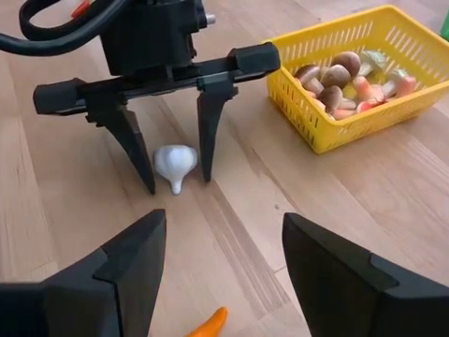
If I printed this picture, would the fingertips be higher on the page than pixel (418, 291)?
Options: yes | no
yes
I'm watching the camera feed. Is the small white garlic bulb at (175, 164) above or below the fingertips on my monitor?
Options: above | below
above
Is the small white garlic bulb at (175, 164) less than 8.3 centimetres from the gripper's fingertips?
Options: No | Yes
No
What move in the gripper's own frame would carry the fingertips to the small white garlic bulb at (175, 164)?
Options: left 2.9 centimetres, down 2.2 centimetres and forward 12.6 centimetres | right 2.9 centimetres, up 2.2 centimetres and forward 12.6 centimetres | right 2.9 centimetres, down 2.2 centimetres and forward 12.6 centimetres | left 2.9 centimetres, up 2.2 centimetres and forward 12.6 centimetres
left 2.9 centimetres, down 2.2 centimetres and forward 12.6 centimetres
